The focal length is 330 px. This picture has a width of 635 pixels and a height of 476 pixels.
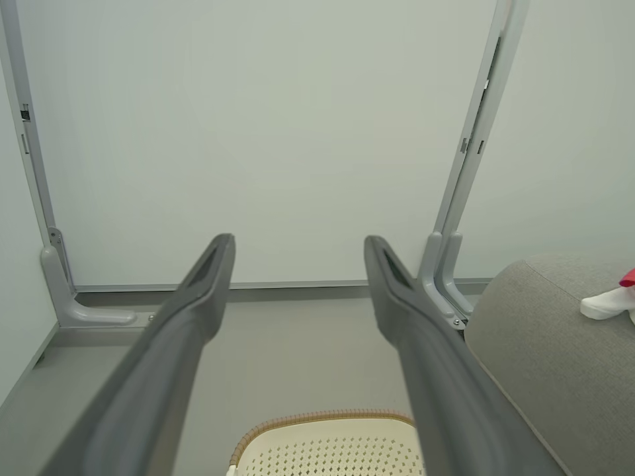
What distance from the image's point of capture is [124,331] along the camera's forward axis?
68.0 cm

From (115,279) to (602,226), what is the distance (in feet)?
4.807

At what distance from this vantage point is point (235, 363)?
720 millimetres

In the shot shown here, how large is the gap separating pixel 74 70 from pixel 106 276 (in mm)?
466

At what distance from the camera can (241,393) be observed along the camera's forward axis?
658 millimetres

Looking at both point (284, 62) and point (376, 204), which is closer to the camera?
point (284, 62)

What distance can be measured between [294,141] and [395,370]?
22.61 inches

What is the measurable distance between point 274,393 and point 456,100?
77.9cm

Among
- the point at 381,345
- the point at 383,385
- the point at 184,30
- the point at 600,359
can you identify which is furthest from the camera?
the point at 381,345

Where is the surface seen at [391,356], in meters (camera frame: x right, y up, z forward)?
(0.179, -0.287, 0.805)

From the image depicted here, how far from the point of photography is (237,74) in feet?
2.063

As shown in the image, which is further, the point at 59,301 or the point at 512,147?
the point at 512,147

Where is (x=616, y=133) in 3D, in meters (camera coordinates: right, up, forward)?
(0.842, 0.294, 0.934)

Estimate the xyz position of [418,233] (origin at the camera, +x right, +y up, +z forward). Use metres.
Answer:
(0.279, 0.013, 0.926)

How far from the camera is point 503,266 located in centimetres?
106.3

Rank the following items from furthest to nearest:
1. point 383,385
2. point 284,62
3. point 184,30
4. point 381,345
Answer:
point 381,345 > point 383,385 > point 284,62 > point 184,30

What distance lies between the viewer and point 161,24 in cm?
55.4

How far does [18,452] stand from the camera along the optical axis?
0.483m

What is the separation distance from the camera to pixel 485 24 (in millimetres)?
718

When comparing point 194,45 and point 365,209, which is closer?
point 194,45

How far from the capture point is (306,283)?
2.982 feet

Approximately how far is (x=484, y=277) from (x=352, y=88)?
73.2cm

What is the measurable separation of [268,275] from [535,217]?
804 millimetres
